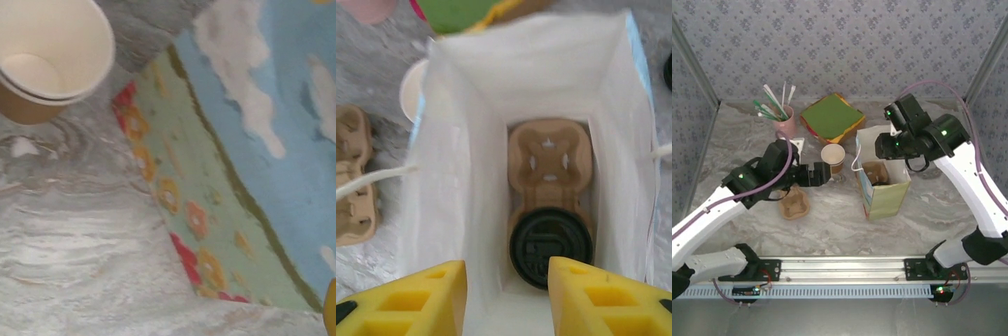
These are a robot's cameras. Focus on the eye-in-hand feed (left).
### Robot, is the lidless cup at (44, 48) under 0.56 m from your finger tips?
Yes

